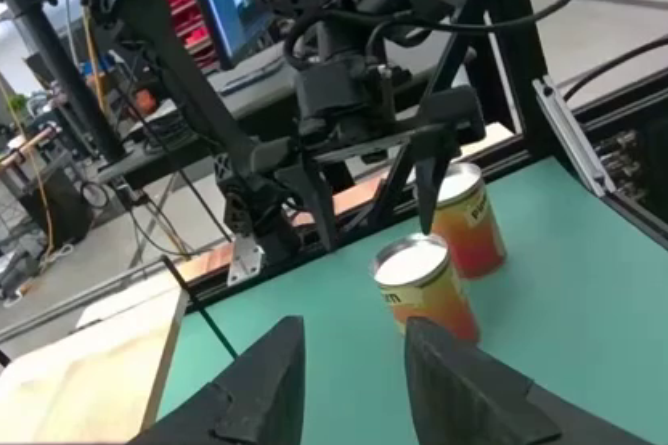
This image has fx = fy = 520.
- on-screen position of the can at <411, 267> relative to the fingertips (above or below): above
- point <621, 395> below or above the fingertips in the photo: below
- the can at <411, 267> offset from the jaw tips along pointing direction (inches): 11.8
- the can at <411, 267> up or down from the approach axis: down
